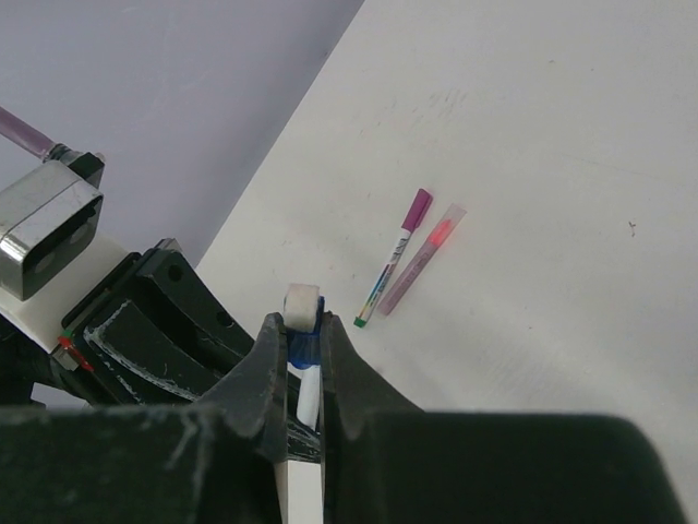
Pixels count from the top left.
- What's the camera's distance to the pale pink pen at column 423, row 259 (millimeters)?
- 413 mm
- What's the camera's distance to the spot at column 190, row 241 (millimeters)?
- 769 mm
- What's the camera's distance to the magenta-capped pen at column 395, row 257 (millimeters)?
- 436 mm
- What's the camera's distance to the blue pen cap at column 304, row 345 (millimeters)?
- 110 mm
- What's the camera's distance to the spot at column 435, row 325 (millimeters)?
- 386 mm
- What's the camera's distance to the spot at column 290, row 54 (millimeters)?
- 734 mm
